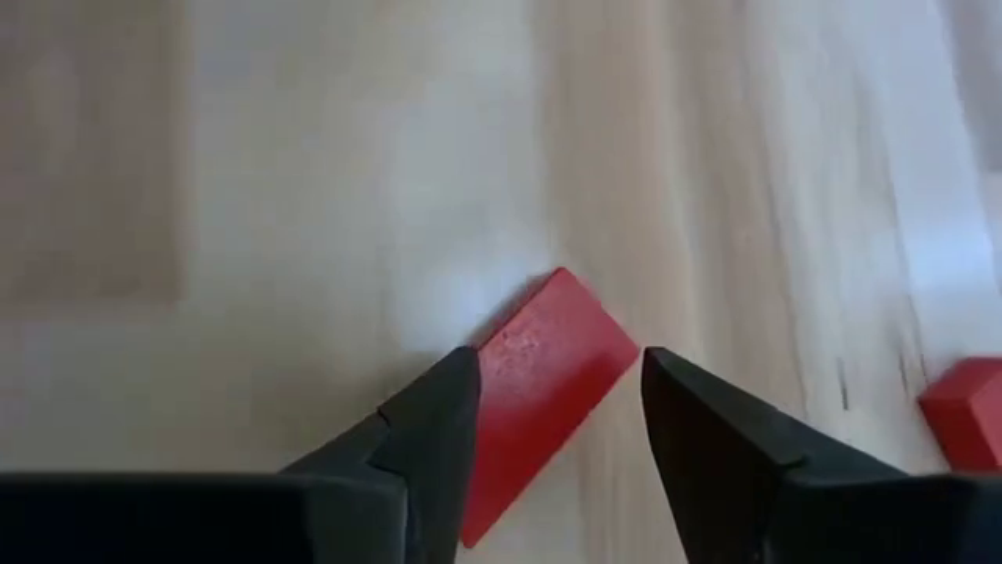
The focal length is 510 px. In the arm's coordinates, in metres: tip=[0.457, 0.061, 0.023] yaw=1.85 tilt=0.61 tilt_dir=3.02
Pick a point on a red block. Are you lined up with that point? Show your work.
Red block: pixel (540, 384)
Spot straight below the gripper: (540, 373)
Error right in the image ≈ 0.000 m
Error up in the image ≈ -0.002 m
Image right, in the arm's axes = (cos(yaw), sin(yaw)) = (cos(1.85), sin(1.85)) = (-0.276, 0.961)
Image up, in the arm's axes = (-sin(yaw), cos(yaw)) = (-0.961, -0.276)
Move = error right * image right + error up * image up = 0.000 * (-0.276, 0.961) + (-0.002) * (-0.961, -0.276) = (0.002, 0.001) m
Target = tip + move = (0.457, 0.061) + (0.002, 0.001) = (0.459, 0.062) m
Distance to move = sqrt(0.002^2 + 0.001^2) = 0.002 m
Lined up (within 0.02 m)? 0.002 < 0.02, so yes
